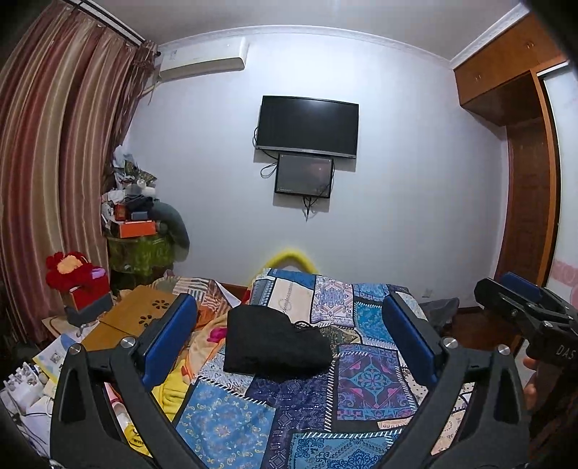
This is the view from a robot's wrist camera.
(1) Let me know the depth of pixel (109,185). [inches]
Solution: Roughly 56.7 inches from the viewpoint.
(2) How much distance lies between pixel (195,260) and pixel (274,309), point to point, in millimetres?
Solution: Roughly 1269 millimetres in a straight line.
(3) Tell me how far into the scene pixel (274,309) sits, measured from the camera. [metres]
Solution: It's 0.672 metres away.
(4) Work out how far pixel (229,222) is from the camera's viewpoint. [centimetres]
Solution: 164.3 centimetres.
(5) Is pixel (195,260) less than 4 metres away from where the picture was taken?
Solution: yes
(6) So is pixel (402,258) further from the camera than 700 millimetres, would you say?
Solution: yes
